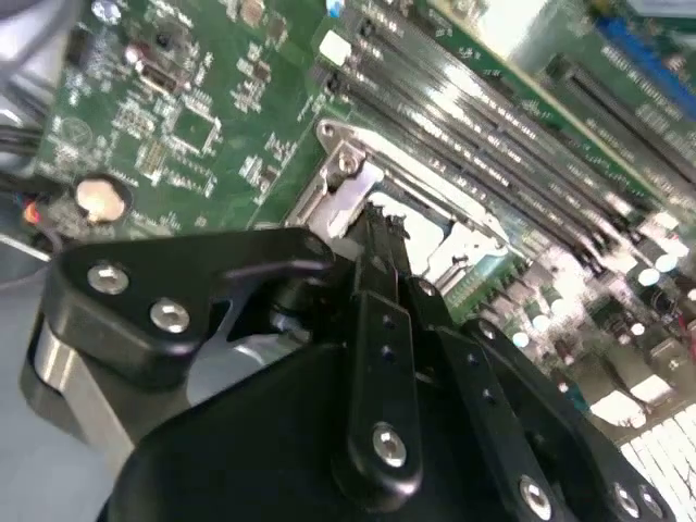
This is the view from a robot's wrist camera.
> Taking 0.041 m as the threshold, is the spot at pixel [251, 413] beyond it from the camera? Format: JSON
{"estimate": true}
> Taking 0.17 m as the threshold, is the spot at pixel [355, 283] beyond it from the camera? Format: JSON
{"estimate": false}
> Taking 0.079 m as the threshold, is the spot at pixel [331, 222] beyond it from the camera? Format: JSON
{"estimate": true}
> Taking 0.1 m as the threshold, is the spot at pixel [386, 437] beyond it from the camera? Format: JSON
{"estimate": false}
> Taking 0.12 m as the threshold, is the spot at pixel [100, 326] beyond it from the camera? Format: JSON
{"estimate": false}
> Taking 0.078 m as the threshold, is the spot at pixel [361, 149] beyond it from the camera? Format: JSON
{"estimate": true}
